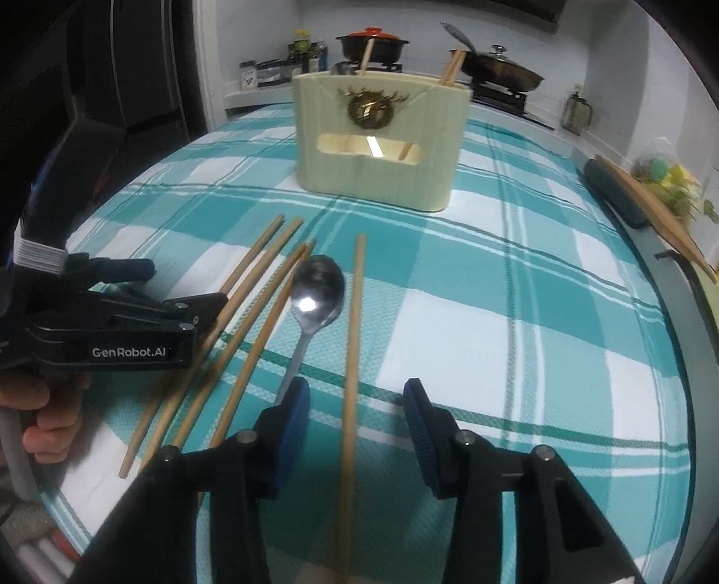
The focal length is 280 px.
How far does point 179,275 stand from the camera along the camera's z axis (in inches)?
7.56

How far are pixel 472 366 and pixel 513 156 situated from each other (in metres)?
0.472

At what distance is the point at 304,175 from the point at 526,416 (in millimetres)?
281

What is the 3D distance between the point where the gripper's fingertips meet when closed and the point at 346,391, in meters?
0.013

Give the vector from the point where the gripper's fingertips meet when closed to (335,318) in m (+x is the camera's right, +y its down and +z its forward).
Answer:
(-0.013, -0.032, 0.040)

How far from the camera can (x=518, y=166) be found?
36.6 cm

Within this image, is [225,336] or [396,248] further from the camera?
[396,248]

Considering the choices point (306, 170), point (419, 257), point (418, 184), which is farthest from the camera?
point (306, 170)

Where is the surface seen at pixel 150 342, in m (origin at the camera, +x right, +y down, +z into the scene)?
(-0.088, 0.013, 0.095)

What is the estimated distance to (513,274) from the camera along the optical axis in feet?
0.656

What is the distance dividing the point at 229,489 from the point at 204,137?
26.26 inches

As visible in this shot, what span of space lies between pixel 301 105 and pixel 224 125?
500 millimetres

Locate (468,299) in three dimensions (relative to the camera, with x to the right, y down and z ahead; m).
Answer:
(0.079, -0.008, 0.182)

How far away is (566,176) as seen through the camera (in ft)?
1.280

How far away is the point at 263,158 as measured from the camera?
33.2 cm

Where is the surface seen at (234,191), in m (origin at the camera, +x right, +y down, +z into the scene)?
(-0.138, -0.138, 0.275)

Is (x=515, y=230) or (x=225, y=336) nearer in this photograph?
(x=225, y=336)

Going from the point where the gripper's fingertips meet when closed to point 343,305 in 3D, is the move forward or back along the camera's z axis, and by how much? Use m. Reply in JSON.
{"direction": "forward", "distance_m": 0.047}

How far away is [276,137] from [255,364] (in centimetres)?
42.5

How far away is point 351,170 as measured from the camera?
9.25 inches

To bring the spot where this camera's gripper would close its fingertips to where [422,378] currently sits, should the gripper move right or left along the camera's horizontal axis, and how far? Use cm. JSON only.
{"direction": "right", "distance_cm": 3.6}

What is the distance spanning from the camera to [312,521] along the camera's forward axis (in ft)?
0.324

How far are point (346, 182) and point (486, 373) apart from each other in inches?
8.18

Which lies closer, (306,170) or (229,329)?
(229,329)

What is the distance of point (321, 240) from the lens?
0.216 metres

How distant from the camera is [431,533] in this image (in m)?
0.095

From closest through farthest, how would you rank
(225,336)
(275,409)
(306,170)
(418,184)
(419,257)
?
(275,409) → (225,336) → (419,257) → (418,184) → (306,170)
